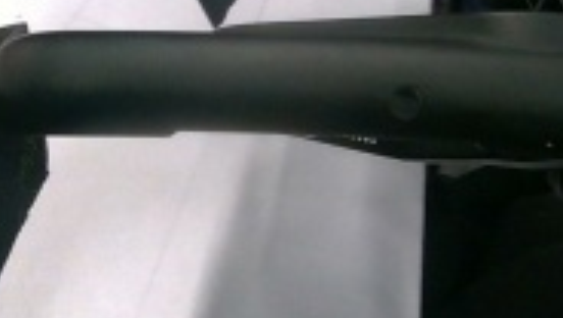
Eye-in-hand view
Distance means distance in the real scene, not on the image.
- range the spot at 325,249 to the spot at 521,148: 21.5 cm
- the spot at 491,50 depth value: 8.3 cm
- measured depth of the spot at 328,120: 8.4 cm
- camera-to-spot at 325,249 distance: 29.5 cm
